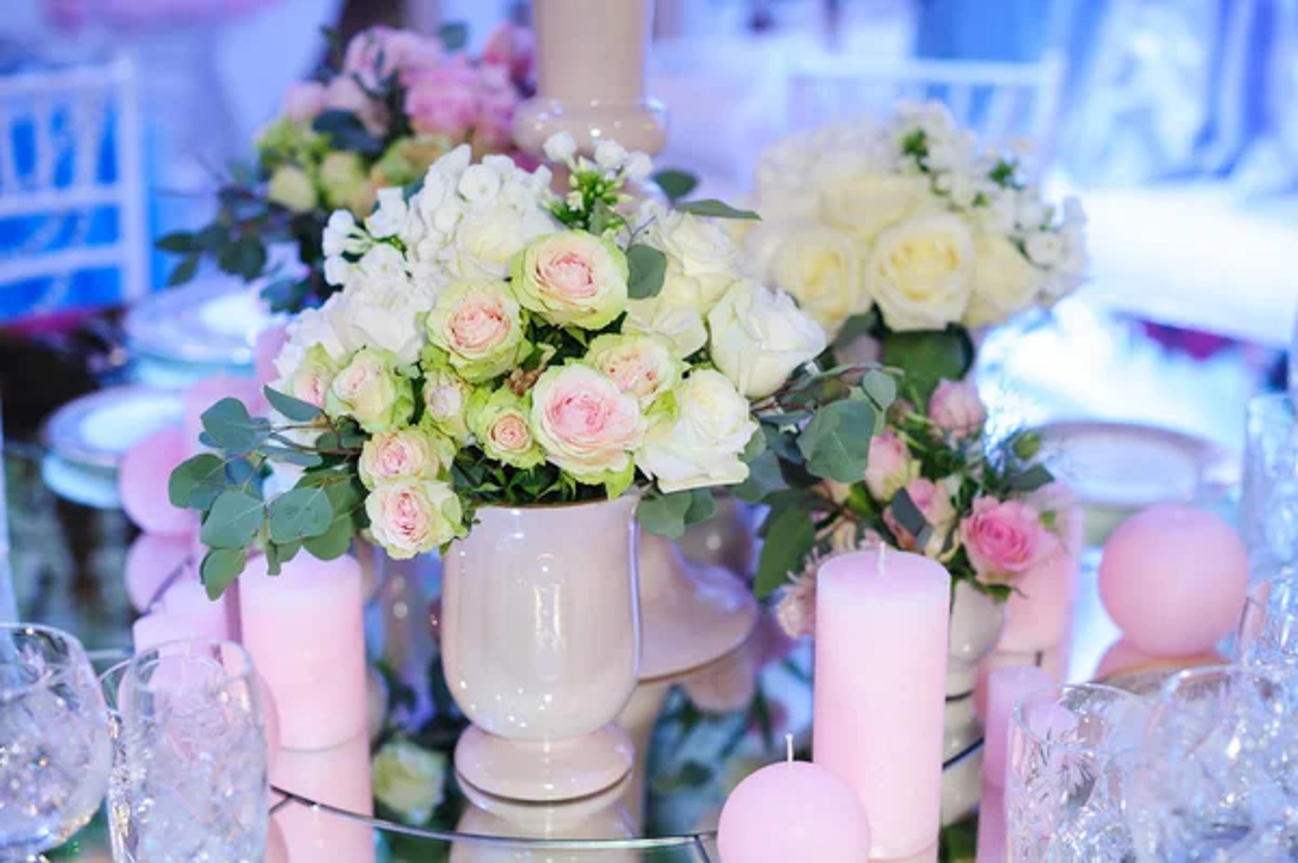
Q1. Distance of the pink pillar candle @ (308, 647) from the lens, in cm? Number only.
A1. 152.8

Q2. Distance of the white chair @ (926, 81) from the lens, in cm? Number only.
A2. 385.0

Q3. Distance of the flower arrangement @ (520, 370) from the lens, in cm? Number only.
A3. 138.3

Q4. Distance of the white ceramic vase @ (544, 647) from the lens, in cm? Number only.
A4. 146.6

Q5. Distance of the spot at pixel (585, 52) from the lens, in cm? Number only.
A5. 166.4

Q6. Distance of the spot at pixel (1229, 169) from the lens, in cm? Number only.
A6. 506.4

